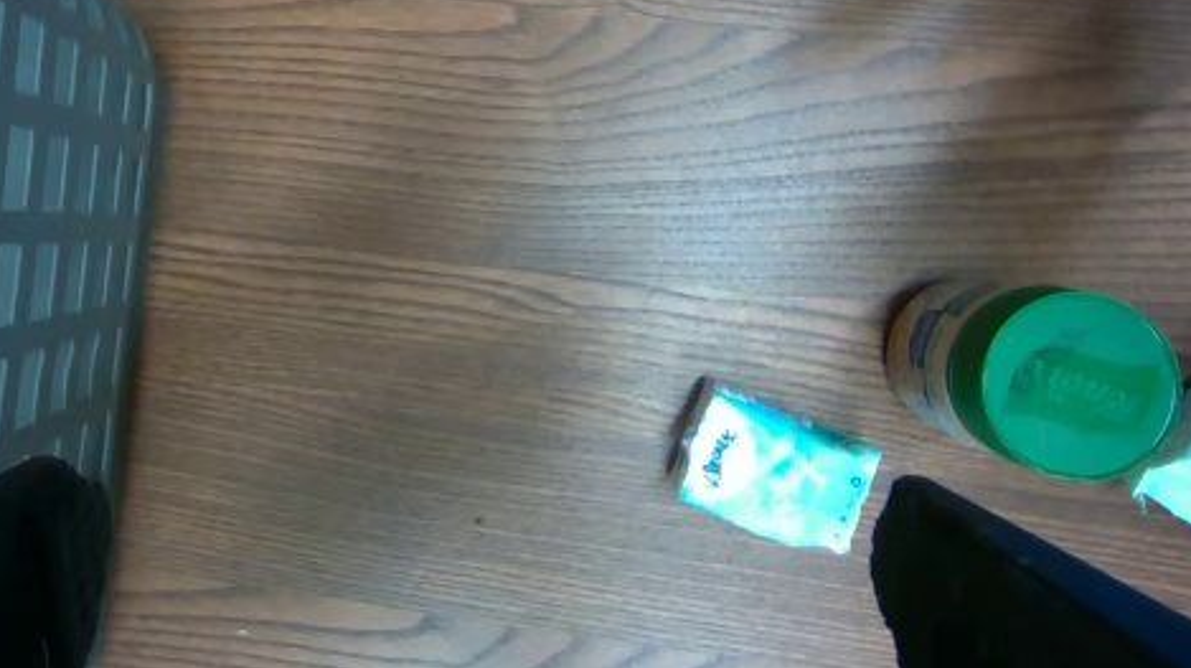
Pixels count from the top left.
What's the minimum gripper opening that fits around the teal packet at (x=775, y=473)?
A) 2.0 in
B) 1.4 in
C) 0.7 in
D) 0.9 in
A) 2.0 in
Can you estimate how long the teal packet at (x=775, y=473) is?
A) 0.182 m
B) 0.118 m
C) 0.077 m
C) 0.077 m
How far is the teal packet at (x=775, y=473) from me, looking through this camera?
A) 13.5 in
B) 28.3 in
A) 13.5 in
